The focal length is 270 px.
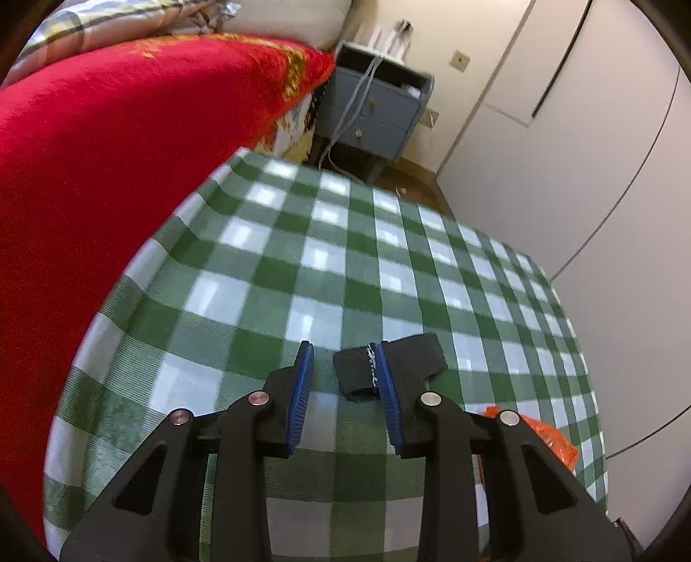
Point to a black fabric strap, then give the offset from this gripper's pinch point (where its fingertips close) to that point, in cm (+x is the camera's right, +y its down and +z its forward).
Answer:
[358, 372], offset (0.7, 1.0, -0.4)

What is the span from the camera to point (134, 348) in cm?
10.0

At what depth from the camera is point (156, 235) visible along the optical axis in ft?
0.432

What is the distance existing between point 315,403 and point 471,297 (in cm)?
17.5

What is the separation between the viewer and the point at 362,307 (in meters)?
0.175

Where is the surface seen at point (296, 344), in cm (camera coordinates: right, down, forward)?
(-2.7, 3.4, 14.1)

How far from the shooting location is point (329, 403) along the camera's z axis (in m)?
0.126

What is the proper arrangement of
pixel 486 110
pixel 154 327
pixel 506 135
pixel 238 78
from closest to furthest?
pixel 154 327 → pixel 238 78 → pixel 506 135 → pixel 486 110

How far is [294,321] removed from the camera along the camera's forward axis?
150 millimetres

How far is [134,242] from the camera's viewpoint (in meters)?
0.116

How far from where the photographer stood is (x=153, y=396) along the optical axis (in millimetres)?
92

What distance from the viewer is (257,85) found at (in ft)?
0.820

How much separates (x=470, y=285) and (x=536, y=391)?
0.123 meters

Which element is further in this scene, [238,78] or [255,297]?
[238,78]

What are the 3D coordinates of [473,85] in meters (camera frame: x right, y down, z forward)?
(0.594, -0.913, 0.877)

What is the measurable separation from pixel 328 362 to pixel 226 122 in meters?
0.231

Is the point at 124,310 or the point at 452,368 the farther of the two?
the point at 452,368

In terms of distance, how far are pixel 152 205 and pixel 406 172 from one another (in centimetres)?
129.8
